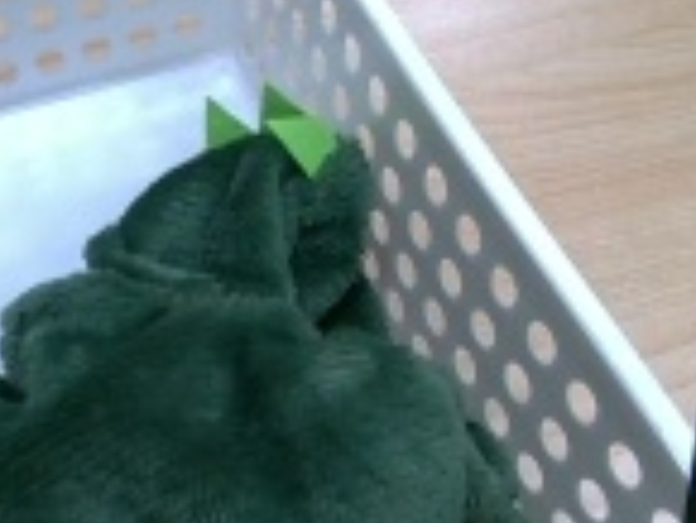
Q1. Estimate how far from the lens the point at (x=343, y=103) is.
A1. 26.0 centimeters

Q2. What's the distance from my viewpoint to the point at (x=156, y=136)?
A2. 30.5 centimeters

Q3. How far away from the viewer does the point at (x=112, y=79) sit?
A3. 31.2 centimeters

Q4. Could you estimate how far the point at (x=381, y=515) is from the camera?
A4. 14.9 centimeters

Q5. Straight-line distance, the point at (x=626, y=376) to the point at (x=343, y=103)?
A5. 10.5 centimeters

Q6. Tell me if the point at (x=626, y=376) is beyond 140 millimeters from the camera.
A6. yep

